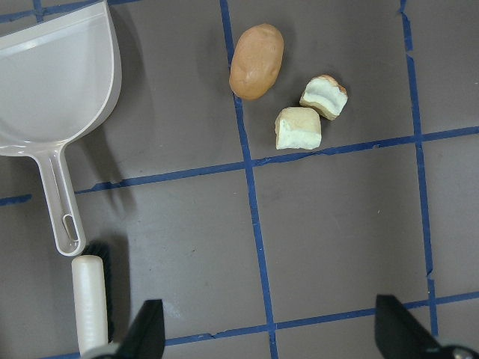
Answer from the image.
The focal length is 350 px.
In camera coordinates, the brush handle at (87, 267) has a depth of 431 millimeters.
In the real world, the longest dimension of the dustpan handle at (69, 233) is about 127 millimeters.
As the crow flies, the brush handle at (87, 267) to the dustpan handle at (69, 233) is 56 millimeters.
